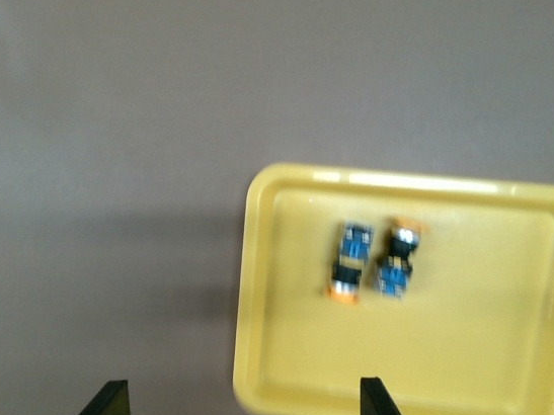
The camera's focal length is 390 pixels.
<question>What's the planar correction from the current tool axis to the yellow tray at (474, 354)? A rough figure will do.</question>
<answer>Right 227 mm; down 86 mm.</answer>
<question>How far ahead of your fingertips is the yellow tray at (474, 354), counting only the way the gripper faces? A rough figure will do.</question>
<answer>235 mm.</answer>
